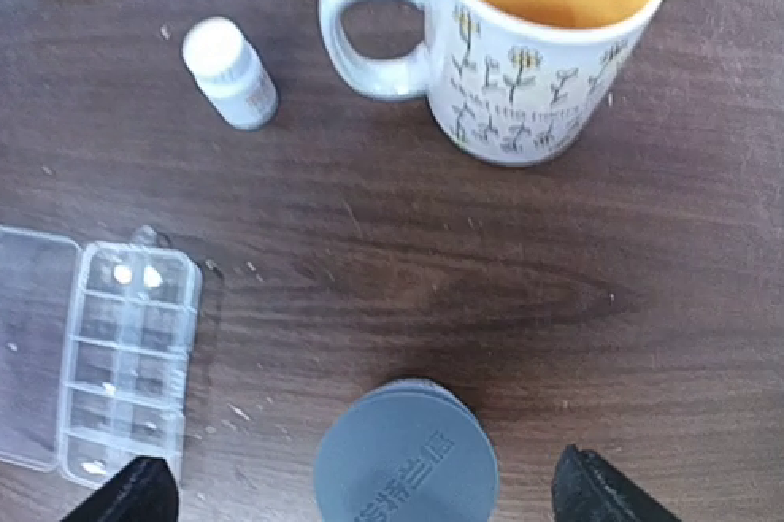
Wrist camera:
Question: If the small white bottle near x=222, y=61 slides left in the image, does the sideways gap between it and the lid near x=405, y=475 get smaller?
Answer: no

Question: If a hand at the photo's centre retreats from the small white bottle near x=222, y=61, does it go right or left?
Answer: right

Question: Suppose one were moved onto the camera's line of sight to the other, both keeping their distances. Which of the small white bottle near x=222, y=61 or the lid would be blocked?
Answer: the small white bottle

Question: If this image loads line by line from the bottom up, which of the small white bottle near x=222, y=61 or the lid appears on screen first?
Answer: the lid

